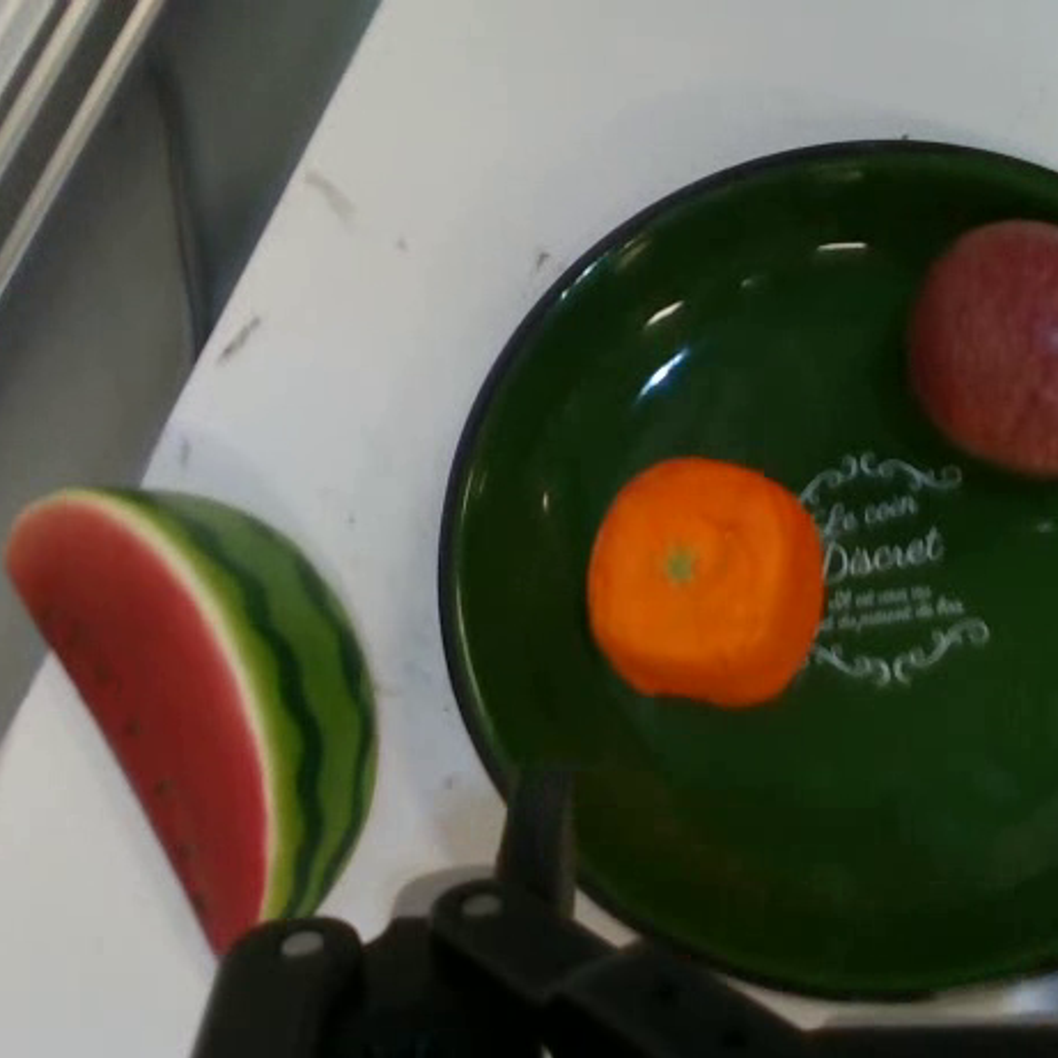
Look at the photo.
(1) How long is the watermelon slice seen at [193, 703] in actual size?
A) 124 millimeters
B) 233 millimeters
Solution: A
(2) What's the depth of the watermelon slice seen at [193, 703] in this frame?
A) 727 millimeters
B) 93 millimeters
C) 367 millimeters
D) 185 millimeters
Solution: C
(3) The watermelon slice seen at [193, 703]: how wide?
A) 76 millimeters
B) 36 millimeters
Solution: A
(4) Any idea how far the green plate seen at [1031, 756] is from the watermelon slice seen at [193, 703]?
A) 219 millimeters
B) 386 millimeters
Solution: A
